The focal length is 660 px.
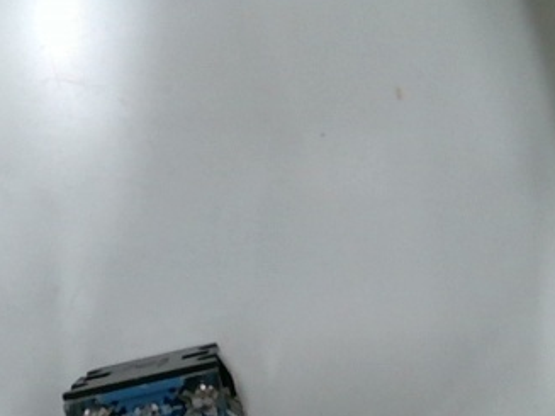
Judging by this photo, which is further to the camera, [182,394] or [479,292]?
[479,292]

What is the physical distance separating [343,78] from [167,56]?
0.042 meters

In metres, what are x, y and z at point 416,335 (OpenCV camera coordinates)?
(0.034, 0.032, 0.163)

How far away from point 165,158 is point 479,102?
0.077 m

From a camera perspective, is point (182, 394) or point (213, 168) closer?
point (182, 394)

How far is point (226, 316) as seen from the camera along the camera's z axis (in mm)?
158

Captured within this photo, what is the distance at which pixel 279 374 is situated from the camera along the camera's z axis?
15.9 centimetres

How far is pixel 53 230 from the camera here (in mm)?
153

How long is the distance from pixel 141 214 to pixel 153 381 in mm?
42

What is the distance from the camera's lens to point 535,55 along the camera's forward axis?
0.168m

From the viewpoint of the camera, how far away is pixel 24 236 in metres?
0.152

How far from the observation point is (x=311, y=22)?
0.161 metres

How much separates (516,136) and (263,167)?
62mm

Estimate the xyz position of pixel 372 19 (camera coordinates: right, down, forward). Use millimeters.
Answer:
(22, -44, 163)

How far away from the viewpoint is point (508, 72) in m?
0.167

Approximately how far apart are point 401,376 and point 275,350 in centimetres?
3.2

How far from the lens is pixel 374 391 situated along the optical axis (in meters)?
0.162

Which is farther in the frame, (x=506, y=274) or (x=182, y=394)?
(x=506, y=274)

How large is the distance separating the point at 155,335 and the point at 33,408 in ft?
0.114

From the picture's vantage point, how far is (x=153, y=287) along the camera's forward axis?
156 mm

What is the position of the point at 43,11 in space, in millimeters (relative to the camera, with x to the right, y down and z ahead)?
(-55, -46, 153)
